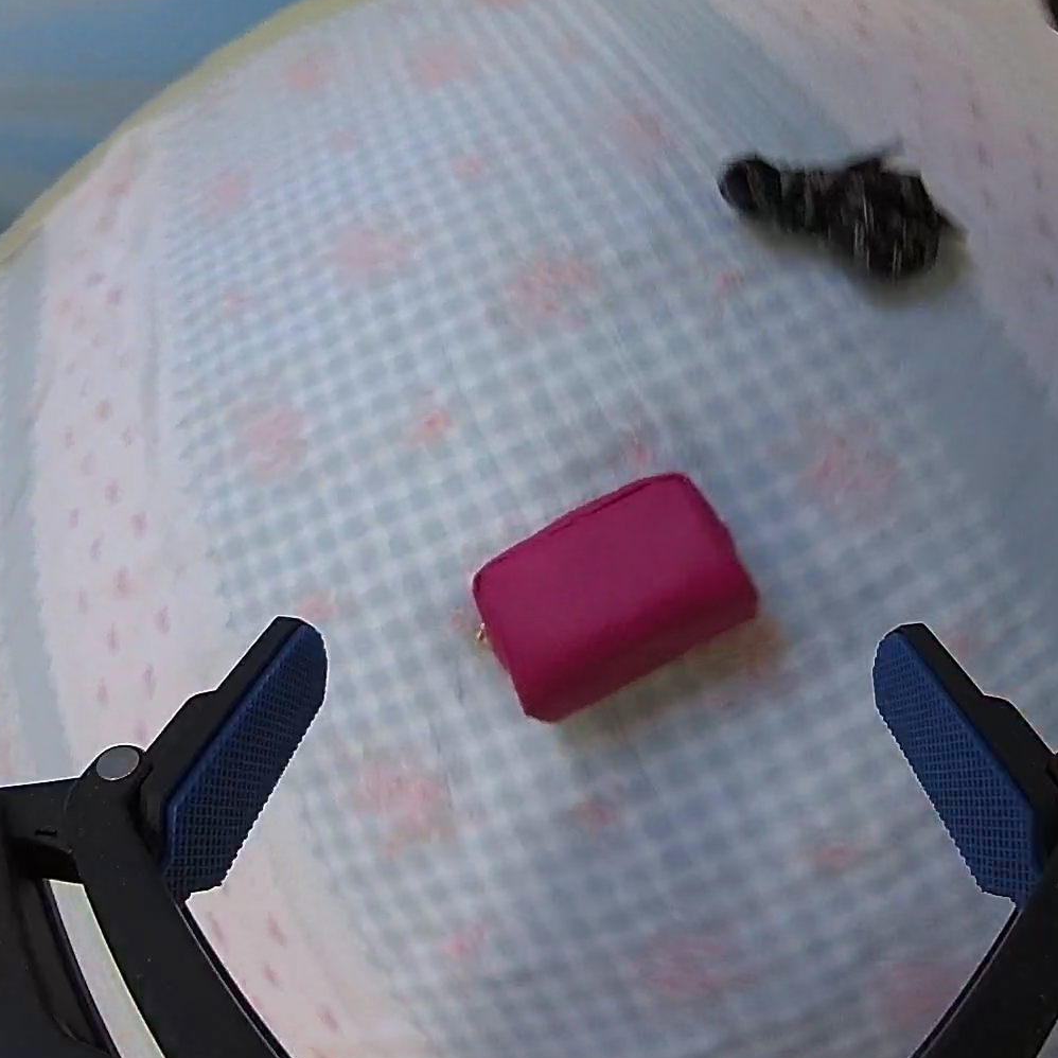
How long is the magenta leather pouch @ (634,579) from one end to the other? 10.0 centimeters.
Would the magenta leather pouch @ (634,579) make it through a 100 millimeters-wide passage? Yes.
